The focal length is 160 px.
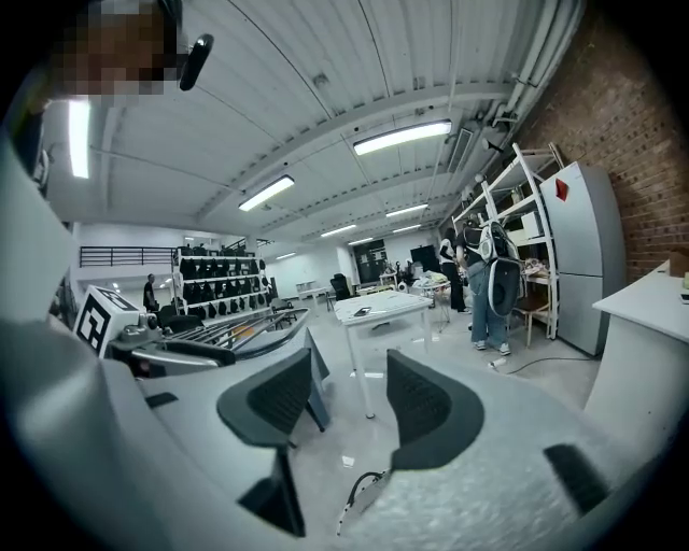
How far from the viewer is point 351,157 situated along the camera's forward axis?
7.864ft

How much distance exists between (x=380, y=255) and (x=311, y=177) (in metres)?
3.12

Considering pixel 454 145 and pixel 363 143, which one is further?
pixel 454 145

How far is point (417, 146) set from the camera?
2243 millimetres

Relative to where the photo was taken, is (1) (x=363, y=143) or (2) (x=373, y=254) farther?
(2) (x=373, y=254)

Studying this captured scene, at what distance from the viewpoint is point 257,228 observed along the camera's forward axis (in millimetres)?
4414

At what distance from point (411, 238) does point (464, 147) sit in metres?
3.15

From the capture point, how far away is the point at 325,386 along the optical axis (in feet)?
4.62

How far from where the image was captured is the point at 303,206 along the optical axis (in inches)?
152.01

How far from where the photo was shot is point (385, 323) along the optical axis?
4.352ft

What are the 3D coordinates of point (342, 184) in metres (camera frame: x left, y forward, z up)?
(0.069, 3.253, 1.824)

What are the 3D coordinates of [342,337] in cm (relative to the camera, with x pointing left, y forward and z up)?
(5.6, 271.1, -119.6)

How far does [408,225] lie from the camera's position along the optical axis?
177.27 inches

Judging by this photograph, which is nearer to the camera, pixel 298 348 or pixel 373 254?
pixel 298 348

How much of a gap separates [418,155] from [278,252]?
4.50 meters

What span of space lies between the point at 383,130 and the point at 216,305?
4087 mm

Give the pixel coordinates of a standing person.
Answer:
(489, 285)

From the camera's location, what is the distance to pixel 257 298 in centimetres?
358.1
